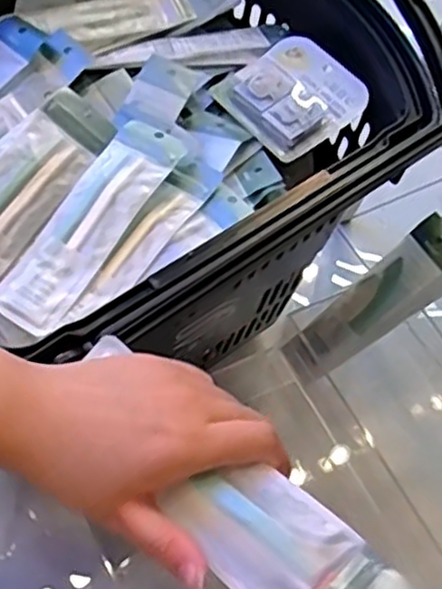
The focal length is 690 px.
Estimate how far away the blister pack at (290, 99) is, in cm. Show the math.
Edge pixels: (254, 60), (334, 140)
True span ≈ 9.8 cm
Span in the image = sqrt((334 - 254)^2 + (140 - 60)^2) = 113 px
Depth = focal length * true span / span in the image = 690 * 9.8 / 113 = 59.8 cm
